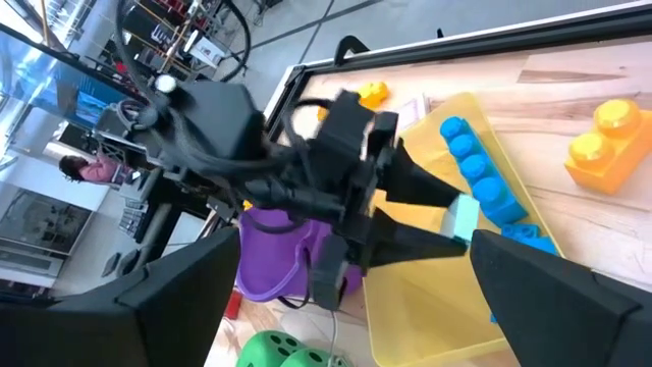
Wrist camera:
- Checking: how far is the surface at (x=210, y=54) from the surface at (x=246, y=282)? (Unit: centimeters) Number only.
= 533.9
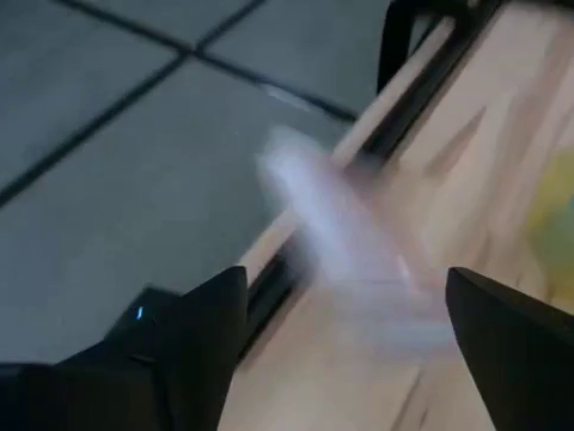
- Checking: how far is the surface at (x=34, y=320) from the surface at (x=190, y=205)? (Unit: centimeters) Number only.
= 58.5
